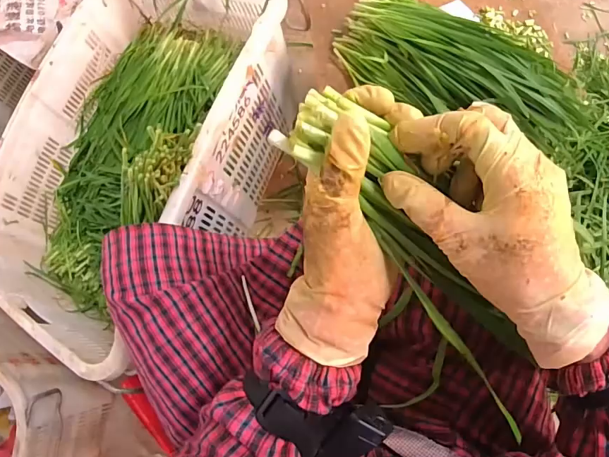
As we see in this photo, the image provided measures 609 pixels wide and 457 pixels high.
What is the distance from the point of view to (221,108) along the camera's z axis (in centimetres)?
57.8

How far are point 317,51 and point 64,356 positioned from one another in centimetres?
62.1

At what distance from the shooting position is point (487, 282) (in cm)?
21.6

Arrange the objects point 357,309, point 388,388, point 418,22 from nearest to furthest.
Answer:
point 357,309
point 388,388
point 418,22

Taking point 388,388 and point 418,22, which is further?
point 418,22

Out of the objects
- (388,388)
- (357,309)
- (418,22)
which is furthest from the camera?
(418,22)

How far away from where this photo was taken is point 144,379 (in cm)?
41.4

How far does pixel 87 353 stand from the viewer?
0.57 m

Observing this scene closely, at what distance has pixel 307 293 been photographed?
0.27m

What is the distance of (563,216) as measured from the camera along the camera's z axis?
0.665 feet

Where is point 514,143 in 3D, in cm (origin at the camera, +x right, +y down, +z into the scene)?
(10.7, -4.3, 20.1)

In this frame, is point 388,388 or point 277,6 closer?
point 388,388

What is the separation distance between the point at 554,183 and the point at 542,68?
450 mm

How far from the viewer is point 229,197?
2.315ft

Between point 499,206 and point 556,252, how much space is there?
42 millimetres

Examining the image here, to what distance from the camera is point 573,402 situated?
23.7cm

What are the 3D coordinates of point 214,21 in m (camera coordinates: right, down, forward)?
(-0.186, -0.390, 0.760)

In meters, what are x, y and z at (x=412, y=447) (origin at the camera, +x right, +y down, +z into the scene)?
(0.086, 0.195, 0.338)

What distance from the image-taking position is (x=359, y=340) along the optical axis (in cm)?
27.9

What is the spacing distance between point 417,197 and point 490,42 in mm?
453

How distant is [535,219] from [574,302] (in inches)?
2.17

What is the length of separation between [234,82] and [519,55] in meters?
0.42

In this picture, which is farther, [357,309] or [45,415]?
[45,415]
